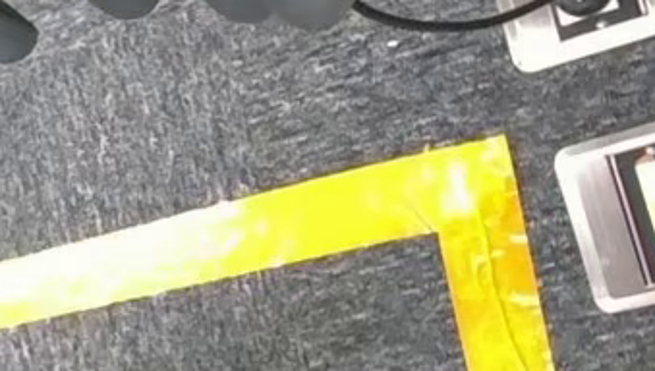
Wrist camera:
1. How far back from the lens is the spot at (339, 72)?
68.8 centimeters
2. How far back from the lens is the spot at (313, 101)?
69.0 centimeters
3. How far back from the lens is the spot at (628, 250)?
64.8 centimeters
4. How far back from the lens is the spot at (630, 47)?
66.1 centimeters
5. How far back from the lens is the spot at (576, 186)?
65.6 centimeters
